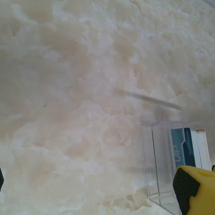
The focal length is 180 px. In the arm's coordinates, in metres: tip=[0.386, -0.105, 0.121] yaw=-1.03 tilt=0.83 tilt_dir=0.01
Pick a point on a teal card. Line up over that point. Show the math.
Teal card: at (182, 147)
Going straight down, the gripper lands at: (37, 161)
Error right in the picture ≈ 0.182 m
Error up in the picture ≈ 0.016 m
Picture right, in the arm's axes = (cos(yaw), sin(yaw)) = (cos(-1.03), sin(-1.03)) = (0.515, -0.857)
Picture up, in the arm's axes = (-sin(yaw), cos(yaw)) = (0.857, 0.515)
Move = error right × picture right + error up × picture up = 0.182 × (0.515, -0.857) + 0.016 × (0.857, 0.515) = (0.107, -0.148) m
Goal = tip + move = (0.386, -0.105) + (0.107, -0.148) = (0.493, -0.253) m
Length of the move = √(0.107² + (-0.148)²) = 0.183 m
Lined up before moving (within 0.02 m)? 0.183 ≥ 0.02, so no
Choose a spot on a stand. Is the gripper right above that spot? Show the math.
Stand: at (162, 156)
Going straight down, the gripper lands at: (37, 161)
Error right in the picture ≈ 0.188 m
Error up in the picture ≈ 0.004 m
Picture right, in the arm's axes = (cos(yaw), sin(yaw)) = (cos(-1.03), sin(-1.03)) = (0.515, -0.857)
Picture up, in the arm's axes = (-sin(yaw), cos(yaw)) = (0.857, 0.515)
Move = error right × picture right + error up × picture up = 0.188 × (0.515, -0.857) + 0.004 × (0.857, 0.515) = (0.100, -0.159) m
Goal = tip + move = (0.386, -0.105) + (0.100, -0.159) = (0.486, -0.264) m
Length of the move = √(0.100² + (-0.159)²) = 0.188 m
Lined up (within 0.02 m)? 0.188 ≥ 0.02, so no
